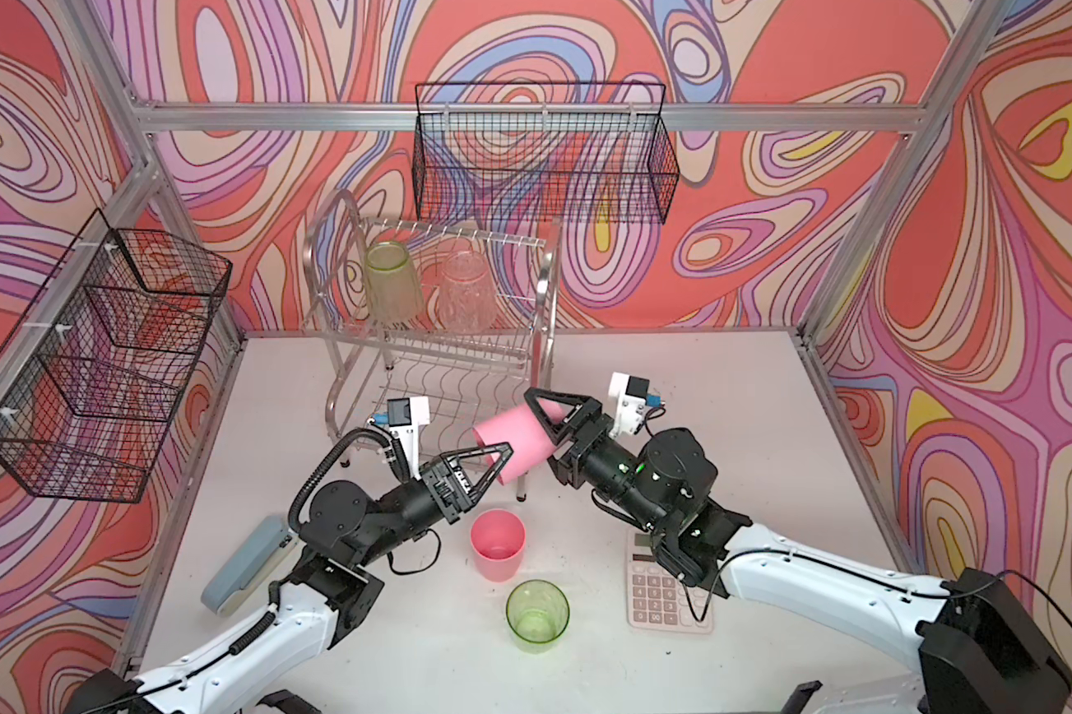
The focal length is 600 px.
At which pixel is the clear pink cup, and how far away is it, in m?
(465, 284), 0.812 m
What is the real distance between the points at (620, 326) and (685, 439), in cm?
70.4
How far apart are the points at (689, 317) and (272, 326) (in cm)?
87.3
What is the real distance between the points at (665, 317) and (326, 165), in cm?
73.2
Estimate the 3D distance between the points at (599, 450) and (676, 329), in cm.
69.0
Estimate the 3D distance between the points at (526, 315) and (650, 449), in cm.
71.0
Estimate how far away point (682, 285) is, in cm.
120.8
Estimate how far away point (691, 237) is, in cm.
112.8
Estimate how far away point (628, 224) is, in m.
1.114
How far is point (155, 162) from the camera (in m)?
0.955
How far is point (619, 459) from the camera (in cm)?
66.8
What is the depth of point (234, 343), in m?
1.252
